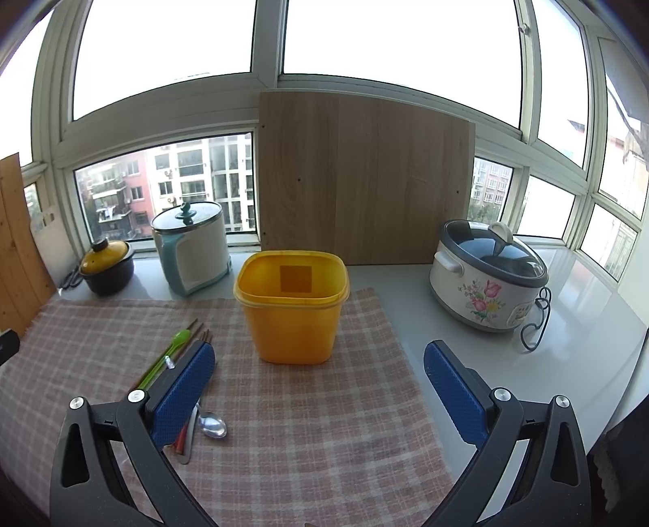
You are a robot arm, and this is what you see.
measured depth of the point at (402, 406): 299 millimetres
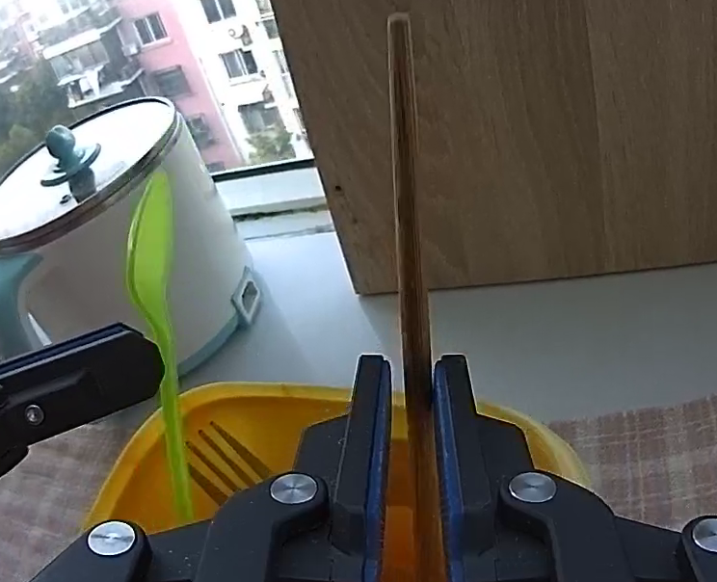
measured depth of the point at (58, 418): 128 millimetres
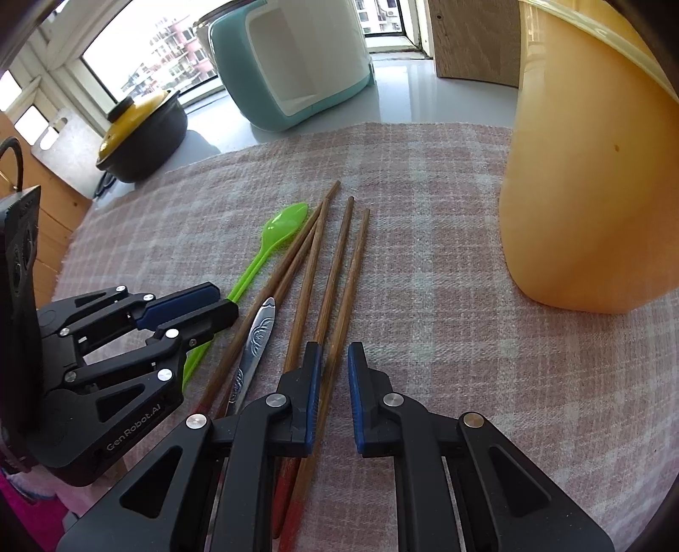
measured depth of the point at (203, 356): 151 millimetres
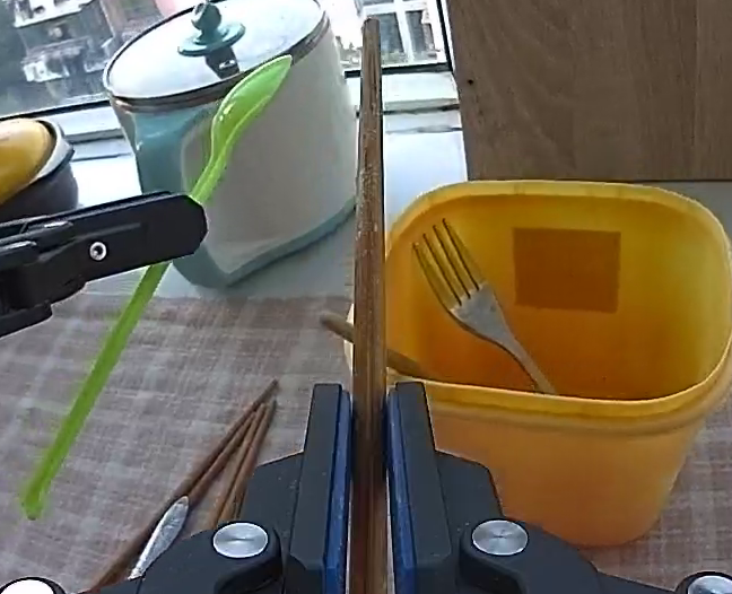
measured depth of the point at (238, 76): 401 millimetres
